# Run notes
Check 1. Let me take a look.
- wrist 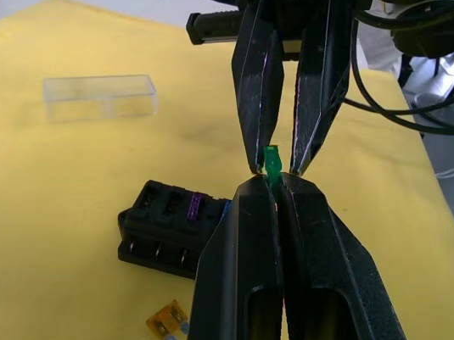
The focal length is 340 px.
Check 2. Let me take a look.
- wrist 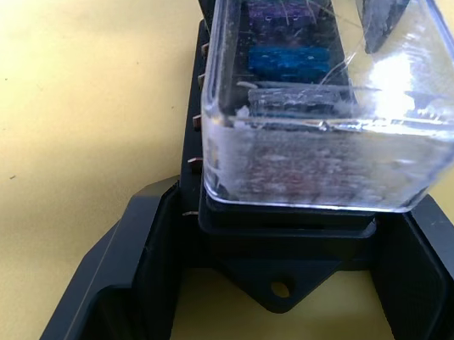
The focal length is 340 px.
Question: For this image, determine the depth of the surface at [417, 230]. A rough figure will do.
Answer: roughly 0.06 m

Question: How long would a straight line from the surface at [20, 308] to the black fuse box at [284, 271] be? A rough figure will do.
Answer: roughly 0.06 m

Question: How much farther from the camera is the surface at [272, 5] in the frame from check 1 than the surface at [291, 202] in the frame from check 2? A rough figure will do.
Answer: 0.06 m

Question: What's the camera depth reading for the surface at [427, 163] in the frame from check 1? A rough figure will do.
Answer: roughly 0.33 m

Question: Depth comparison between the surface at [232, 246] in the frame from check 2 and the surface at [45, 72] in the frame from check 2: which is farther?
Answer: the surface at [45, 72] in the frame from check 2

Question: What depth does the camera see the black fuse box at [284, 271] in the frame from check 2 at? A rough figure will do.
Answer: roughly 0.08 m

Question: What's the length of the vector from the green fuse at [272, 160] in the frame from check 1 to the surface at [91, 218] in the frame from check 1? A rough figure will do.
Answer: roughly 0.16 m

